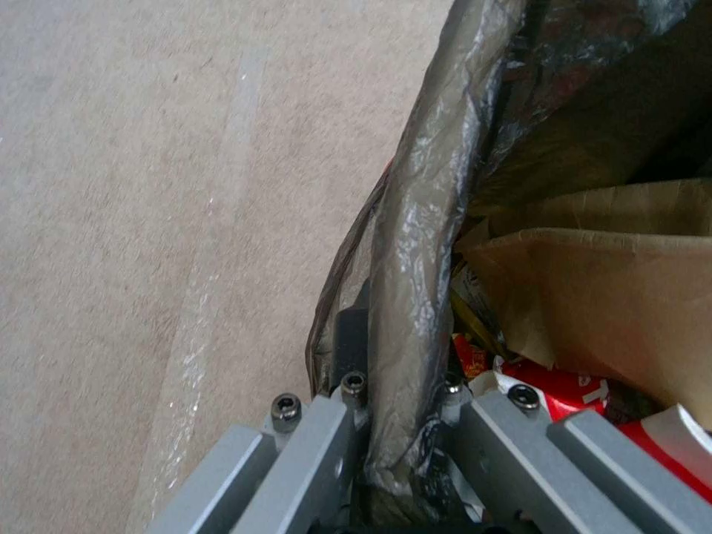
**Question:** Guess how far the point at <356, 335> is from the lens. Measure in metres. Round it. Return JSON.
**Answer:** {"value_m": 0.13}

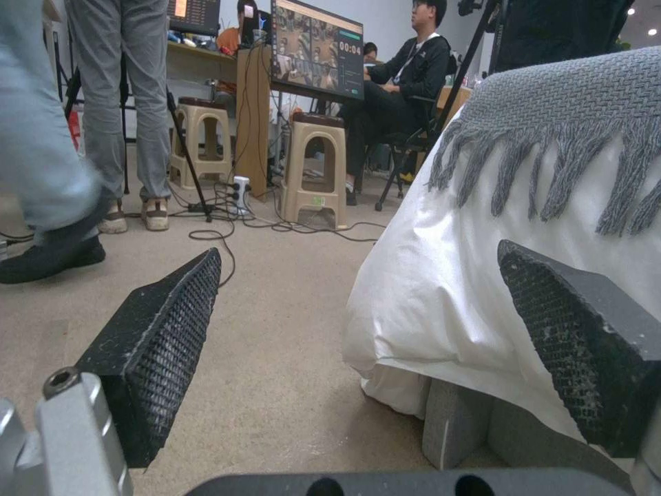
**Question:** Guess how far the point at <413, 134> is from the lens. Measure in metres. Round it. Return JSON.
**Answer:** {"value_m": 2.34}

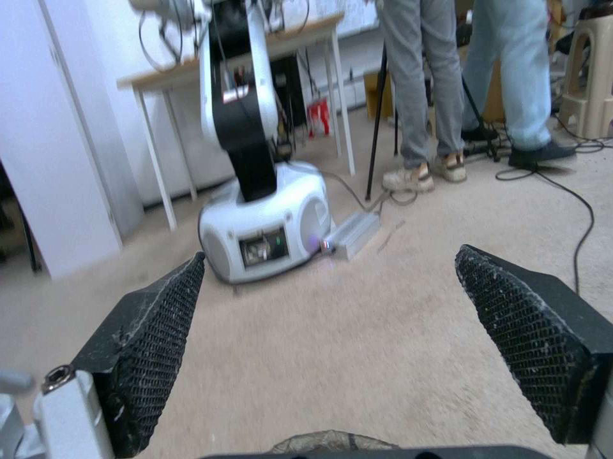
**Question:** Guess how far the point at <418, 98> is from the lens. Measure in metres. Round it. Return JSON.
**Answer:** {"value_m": 1.21}

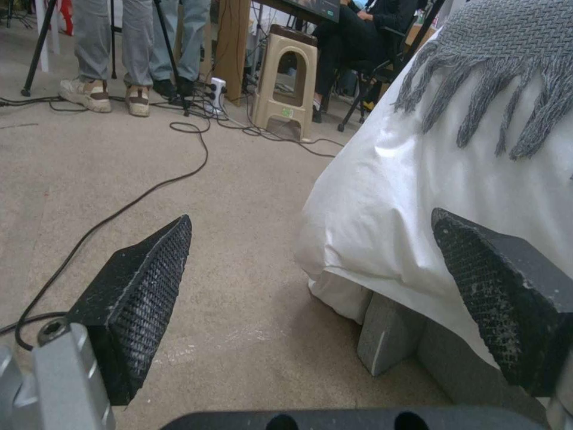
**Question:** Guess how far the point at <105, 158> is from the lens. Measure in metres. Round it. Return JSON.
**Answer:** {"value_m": 0.95}

